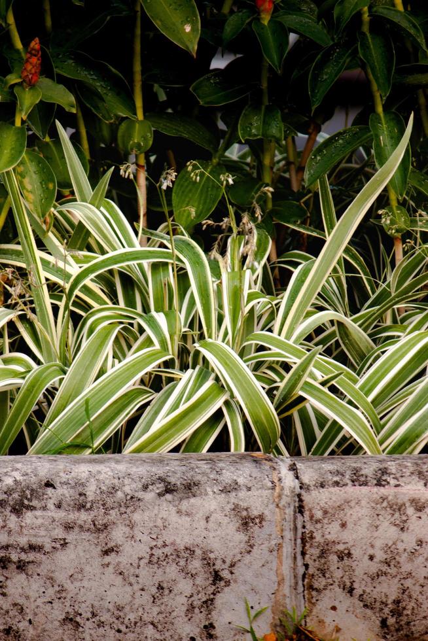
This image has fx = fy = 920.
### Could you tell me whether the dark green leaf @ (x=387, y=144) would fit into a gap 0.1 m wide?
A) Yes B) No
A

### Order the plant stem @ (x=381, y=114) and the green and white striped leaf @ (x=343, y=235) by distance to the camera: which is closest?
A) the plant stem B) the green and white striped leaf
B

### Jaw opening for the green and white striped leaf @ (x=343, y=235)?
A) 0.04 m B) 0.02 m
B

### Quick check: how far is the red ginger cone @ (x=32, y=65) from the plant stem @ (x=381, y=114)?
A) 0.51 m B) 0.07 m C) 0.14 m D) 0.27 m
A

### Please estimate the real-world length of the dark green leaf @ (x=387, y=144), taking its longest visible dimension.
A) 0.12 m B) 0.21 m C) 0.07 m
A

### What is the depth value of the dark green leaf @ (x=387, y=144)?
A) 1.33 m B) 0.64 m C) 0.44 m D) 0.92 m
A

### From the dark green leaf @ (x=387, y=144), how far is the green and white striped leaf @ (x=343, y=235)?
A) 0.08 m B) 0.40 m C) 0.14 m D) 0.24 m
D

